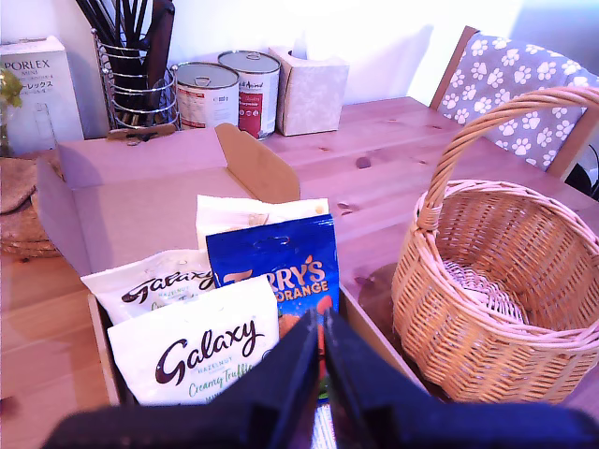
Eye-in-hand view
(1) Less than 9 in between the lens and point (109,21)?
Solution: No
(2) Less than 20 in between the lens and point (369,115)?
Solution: No
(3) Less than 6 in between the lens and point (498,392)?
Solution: No
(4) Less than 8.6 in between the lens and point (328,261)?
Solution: No
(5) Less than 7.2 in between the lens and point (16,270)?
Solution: No
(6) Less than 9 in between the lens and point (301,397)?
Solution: Yes
